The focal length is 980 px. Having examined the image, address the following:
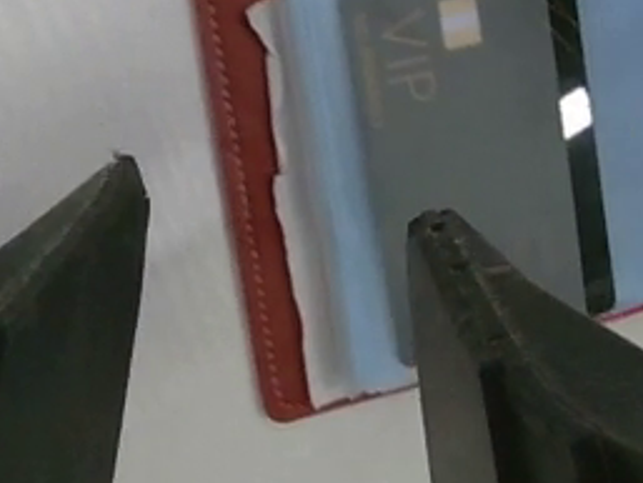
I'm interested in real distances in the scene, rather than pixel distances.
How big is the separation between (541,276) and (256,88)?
81mm

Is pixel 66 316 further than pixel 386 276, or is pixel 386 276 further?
pixel 386 276

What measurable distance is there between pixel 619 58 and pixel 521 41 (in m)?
0.03

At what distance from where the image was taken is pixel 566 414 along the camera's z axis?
7.3 centimetres

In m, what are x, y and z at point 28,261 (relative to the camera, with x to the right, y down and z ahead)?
(-0.035, 0.002, 0.119)

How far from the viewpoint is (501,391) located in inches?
3.25

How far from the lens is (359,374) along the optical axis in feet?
0.73

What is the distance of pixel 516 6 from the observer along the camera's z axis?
0.710 ft

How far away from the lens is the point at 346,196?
0.697ft

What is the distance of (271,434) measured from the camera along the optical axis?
22.6 centimetres

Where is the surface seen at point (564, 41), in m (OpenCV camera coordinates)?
(0.056, -0.046, 0.221)

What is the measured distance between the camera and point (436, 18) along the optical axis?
21.2 centimetres

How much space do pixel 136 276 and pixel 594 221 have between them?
0.13 meters

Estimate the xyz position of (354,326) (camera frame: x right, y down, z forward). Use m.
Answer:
(0.007, 0.018, 0.220)

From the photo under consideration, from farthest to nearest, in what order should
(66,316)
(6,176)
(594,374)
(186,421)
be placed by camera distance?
(186,421)
(6,176)
(66,316)
(594,374)

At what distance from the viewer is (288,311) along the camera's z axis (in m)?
0.22

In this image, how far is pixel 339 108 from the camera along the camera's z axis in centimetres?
20.8

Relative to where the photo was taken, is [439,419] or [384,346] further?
[384,346]

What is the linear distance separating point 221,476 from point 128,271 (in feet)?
0.32

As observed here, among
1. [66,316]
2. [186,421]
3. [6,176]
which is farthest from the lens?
[186,421]

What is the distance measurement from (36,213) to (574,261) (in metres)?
0.12

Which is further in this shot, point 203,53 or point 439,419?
point 203,53

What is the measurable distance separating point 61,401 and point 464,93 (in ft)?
0.44
